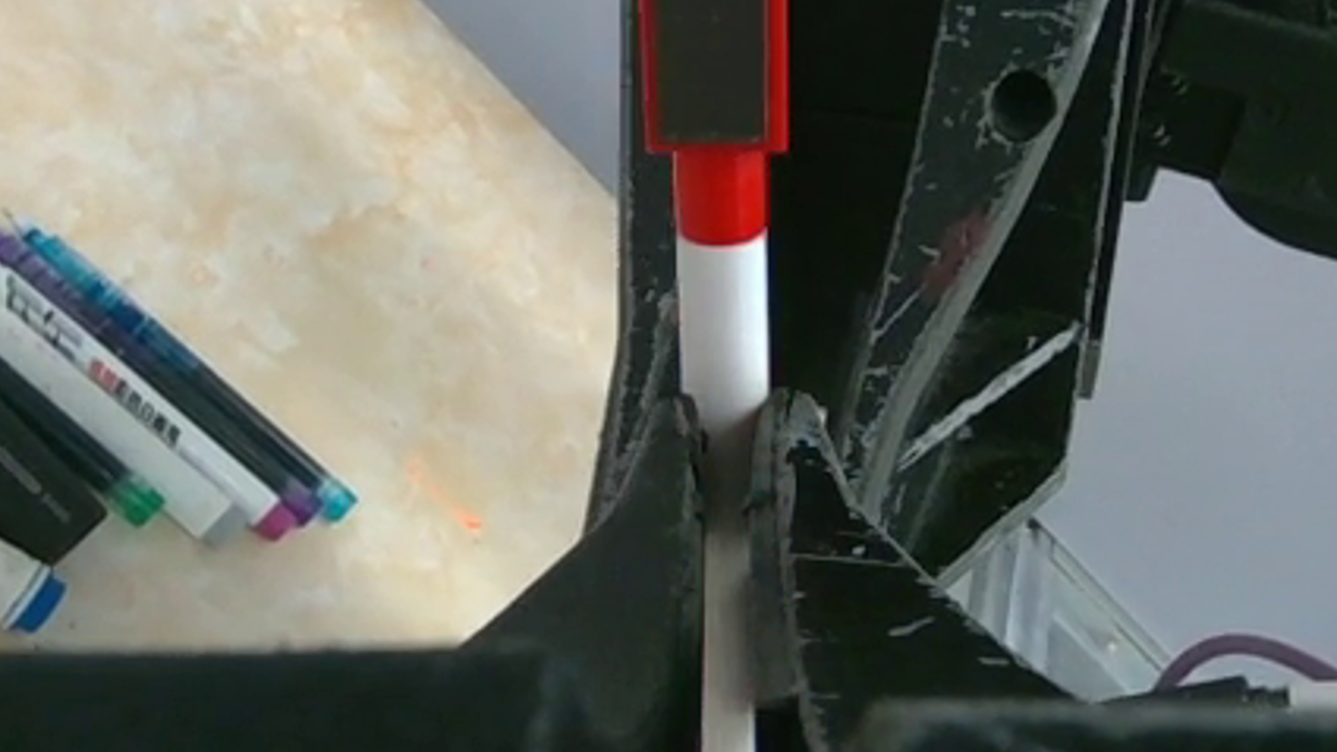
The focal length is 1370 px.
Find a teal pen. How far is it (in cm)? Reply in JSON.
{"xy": [95, 284], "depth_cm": 37.0}
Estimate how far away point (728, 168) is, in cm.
13.1
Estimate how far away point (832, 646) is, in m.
0.082
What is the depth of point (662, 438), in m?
0.130
